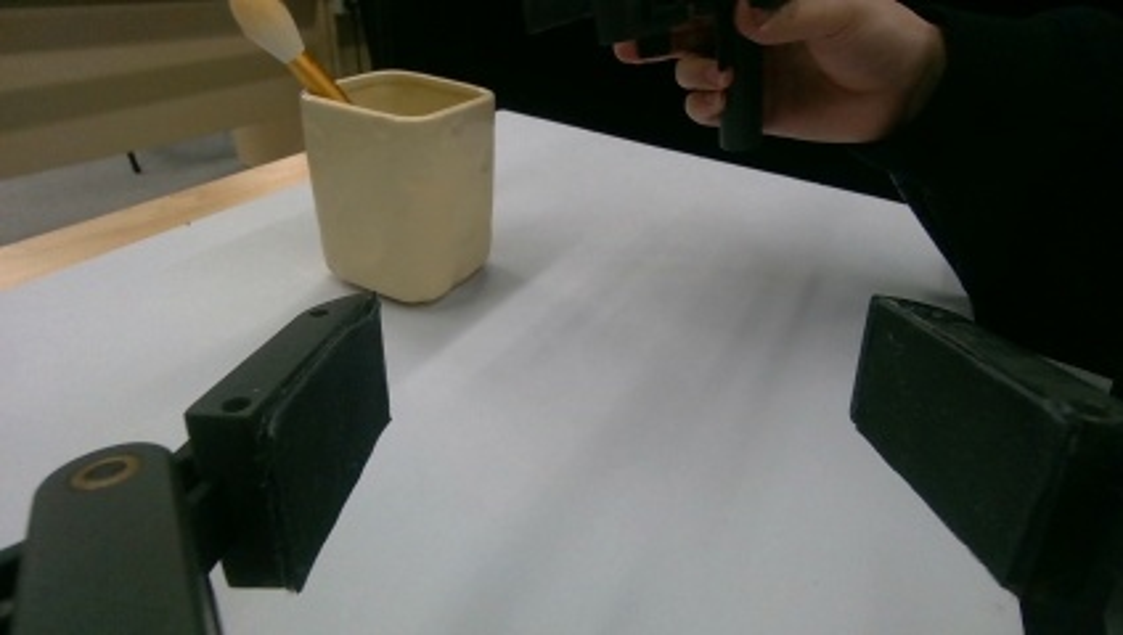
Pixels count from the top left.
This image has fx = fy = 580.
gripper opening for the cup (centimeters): 9.7
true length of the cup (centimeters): 13.8
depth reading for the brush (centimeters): 27.2
